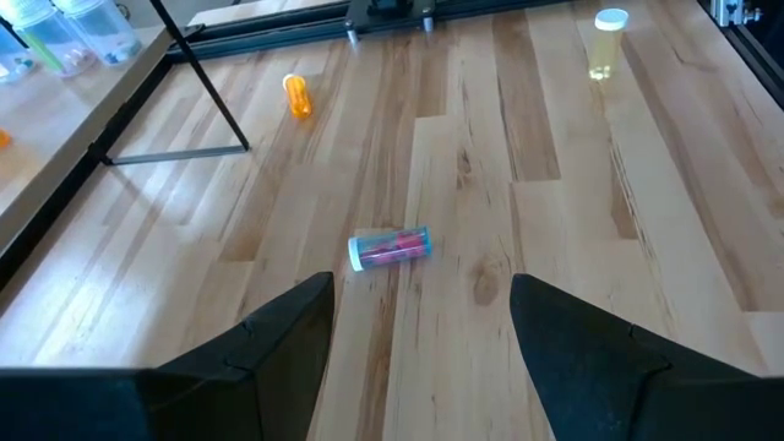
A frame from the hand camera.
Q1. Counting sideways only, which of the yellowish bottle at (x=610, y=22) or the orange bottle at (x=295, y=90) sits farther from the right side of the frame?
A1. the orange bottle

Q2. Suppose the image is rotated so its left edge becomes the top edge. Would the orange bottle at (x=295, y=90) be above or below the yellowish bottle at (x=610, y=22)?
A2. above

